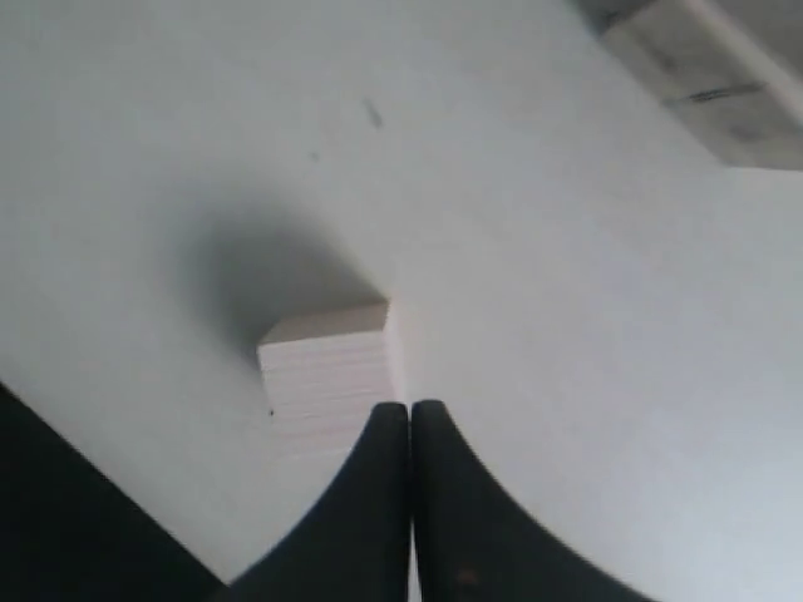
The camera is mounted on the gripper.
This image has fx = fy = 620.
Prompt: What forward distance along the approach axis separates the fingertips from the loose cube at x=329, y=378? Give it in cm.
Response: 10.6 centimetres

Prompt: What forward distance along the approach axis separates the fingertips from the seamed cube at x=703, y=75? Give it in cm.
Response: 12.0 centimetres

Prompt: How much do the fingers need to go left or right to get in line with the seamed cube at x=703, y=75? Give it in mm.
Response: right by 103 millimetres

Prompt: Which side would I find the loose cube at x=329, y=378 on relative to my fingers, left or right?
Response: left

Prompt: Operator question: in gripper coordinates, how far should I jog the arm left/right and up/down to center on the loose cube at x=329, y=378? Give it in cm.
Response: left by 2.7 centimetres / down by 4.5 centimetres

